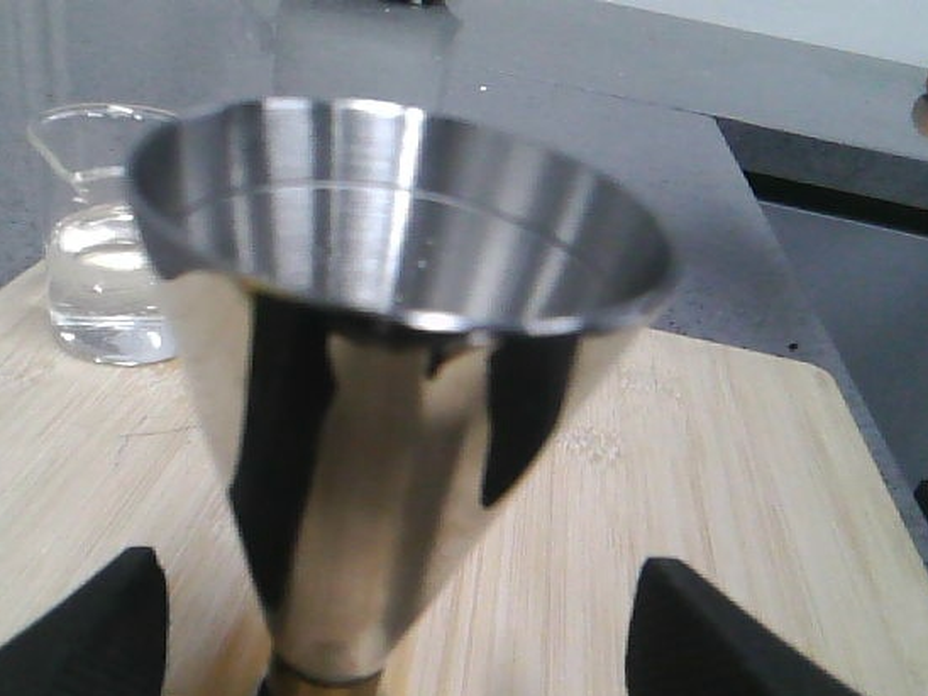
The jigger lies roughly 0.05 meters from the fingertips.
